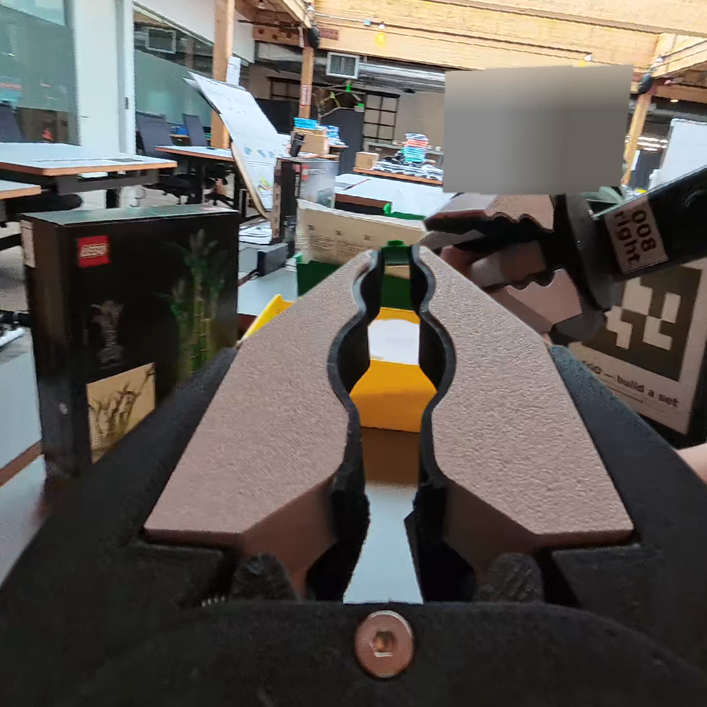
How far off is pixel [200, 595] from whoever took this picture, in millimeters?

64 mm

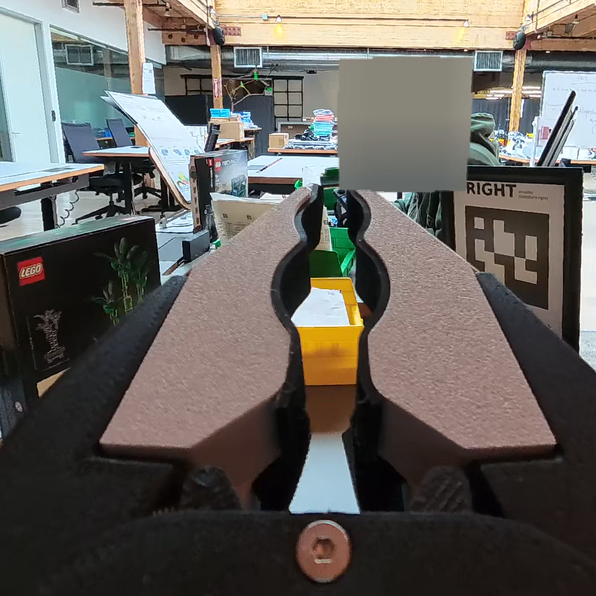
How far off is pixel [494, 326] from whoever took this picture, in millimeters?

82 mm

